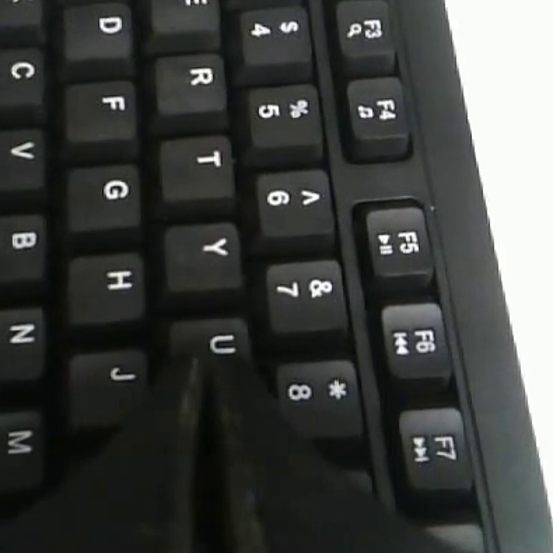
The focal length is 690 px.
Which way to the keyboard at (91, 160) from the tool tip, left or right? left
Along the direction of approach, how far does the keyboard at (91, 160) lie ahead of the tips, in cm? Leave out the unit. 3.6
